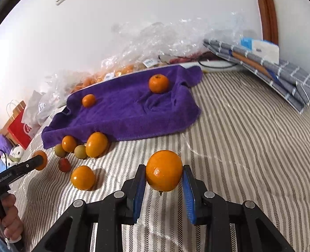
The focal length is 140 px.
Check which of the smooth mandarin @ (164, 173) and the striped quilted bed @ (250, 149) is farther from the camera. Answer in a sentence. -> The striped quilted bed is farther.
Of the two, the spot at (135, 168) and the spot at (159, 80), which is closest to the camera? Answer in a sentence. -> That would be the spot at (135, 168).
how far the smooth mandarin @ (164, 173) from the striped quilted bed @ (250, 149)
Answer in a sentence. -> I get 11.6 cm.
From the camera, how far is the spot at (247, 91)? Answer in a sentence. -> It's roughly 22.8 cm from the lens.
